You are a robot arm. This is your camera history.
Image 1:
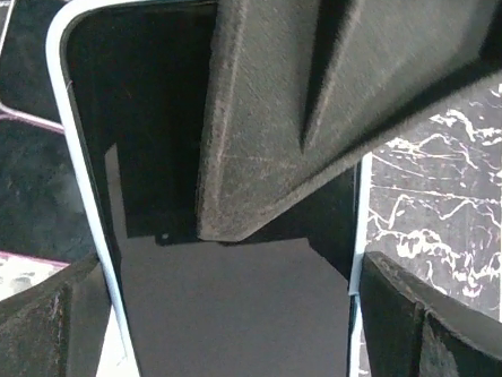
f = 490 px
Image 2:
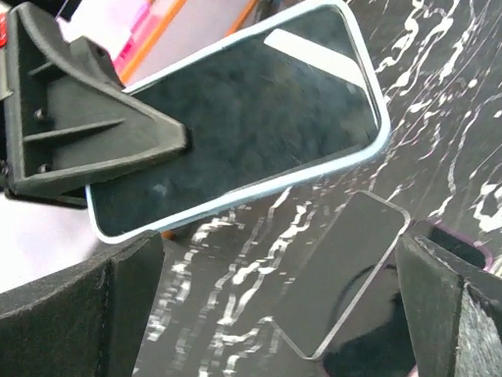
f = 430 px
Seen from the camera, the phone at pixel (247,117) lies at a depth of 18.9cm.
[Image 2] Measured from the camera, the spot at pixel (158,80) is 21.2cm away.
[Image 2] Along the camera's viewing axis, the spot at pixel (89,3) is 64.5cm out.
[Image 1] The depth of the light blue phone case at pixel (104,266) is 13.3cm.
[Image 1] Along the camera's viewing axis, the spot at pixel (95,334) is 12.7cm out.
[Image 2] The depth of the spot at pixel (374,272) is 34.4cm.
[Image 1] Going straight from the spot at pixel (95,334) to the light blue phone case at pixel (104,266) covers 1.8cm.
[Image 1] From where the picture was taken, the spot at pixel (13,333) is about 8.5cm away.
